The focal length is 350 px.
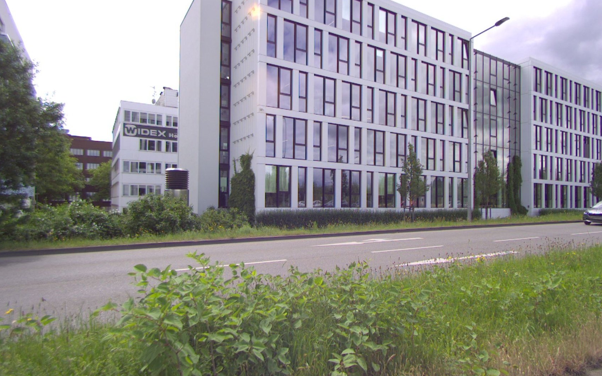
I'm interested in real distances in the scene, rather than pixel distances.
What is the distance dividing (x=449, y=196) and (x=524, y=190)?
14.9 meters

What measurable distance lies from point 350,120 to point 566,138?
1525 inches

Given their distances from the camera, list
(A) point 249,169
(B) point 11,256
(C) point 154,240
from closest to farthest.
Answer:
(B) point 11,256, (C) point 154,240, (A) point 249,169

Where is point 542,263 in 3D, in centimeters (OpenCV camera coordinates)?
(381, 114, 556)

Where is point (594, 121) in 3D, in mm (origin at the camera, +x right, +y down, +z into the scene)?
(44369, -9638, 53713)

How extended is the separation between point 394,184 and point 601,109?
46.3 metres

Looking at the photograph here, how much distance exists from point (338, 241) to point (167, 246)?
5.24 m

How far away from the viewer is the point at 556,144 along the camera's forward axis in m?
47.5

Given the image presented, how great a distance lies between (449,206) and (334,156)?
14.9 meters

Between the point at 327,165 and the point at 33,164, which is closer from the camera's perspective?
the point at 33,164

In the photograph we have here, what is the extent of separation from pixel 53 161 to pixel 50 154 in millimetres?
885

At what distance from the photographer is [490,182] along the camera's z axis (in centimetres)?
3080

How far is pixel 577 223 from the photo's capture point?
19377mm

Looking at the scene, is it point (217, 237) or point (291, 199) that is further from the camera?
point (291, 199)

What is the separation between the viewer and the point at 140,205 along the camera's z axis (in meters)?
16.7

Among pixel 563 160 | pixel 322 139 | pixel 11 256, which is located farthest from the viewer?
pixel 563 160

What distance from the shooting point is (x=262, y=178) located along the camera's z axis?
24941 mm

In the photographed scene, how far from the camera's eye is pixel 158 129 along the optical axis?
55.0 metres

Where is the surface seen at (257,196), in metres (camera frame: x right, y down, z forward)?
(-3.10, 0.59, 24.72)

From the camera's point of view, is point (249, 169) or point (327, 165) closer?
point (249, 169)

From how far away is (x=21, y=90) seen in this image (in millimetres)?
9724

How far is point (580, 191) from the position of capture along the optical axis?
51273 mm

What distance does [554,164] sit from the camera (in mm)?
47474
